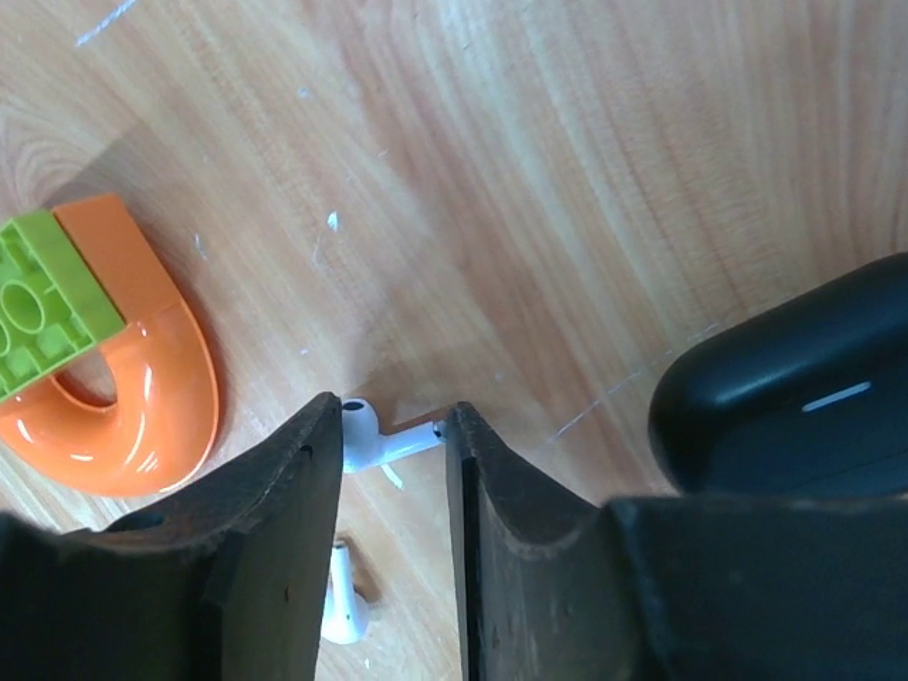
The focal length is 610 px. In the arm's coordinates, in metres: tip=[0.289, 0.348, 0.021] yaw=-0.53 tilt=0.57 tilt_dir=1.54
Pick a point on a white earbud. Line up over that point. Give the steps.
White earbud: pixel (373, 450)
Where the gripper would land: (400, 397)
Error right in the image ≈ -0.007 m
Error up in the image ≈ -0.016 m
Image right, in the arm's axes = (cos(yaw), sin(yaw)) = (cos(-0.53), sin(-0.53)) = (0.863, -0.506)
Image up, in the arm's axes = (-sin(yaw), cos(yaw)) = (0.506, 0.863)
Move = error right × image right + error up × image up = -0.007 × (0.863, -0.506) + (-0.016) × (0.506, 0.863) = (-0.014, -0.010) m
Goal = tip + move = (0.289, 0.348) + (-0.014, -0.010) = (0.275, 0.338) m
Length of the move = √((-0.014)² + (-0.010)²) = 0.017 m
Lined up before the move (within 0.02 m)? 0.017 < 0.02, so yes
